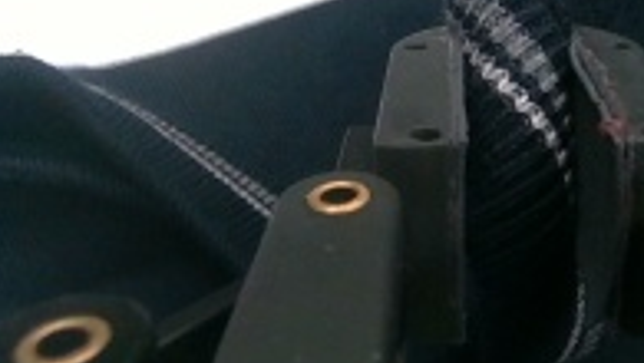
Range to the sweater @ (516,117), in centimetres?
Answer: 11.0 cm.
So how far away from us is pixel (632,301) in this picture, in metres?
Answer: 0.088 m.
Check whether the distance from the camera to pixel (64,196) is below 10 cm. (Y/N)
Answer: N.
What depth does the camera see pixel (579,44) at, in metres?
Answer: 0.109 m.
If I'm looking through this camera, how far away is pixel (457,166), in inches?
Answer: 3.4 in.
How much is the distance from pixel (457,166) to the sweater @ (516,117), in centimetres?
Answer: 2.9 cm.
